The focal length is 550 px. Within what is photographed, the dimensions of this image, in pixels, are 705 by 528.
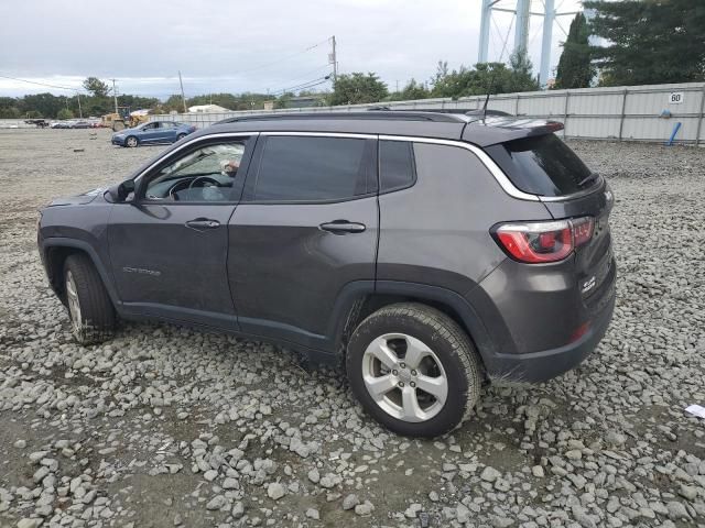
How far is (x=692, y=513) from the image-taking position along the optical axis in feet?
8.21

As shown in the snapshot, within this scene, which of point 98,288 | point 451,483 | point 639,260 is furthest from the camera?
point 639,260

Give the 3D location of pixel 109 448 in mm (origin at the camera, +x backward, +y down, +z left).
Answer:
(-3100, 1045, 1375)

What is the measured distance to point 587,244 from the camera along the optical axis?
2.82 meters

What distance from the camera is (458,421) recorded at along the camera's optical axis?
2920 millimetres

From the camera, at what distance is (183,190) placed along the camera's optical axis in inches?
155

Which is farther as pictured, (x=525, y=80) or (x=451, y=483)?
(x=525, y=80)

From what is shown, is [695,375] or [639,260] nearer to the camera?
[695,375]

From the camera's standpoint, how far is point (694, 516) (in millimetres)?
2488

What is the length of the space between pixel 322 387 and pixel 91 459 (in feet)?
4.65

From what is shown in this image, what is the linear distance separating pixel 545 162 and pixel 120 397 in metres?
3.03

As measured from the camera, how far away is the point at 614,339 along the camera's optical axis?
4230mm

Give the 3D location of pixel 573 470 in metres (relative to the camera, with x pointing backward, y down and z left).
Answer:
(-2.81, 1.06, -1.14)

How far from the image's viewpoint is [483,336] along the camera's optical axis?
280 centimetres

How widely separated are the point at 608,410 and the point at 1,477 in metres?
3.44

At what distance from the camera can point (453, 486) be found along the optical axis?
273 cm

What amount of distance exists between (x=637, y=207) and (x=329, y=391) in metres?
7.54

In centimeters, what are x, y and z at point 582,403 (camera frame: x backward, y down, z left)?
(-341, 87, -143)

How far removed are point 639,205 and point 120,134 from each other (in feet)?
96.1

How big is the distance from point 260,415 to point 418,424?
100 cm

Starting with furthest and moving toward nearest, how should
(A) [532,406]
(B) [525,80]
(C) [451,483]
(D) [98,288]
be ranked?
(B) [525,80], (D) [98,288], (A) [532,406], (C) [451,483]

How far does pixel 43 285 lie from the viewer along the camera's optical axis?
6.06m

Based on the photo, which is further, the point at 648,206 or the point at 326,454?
the point at 648,206
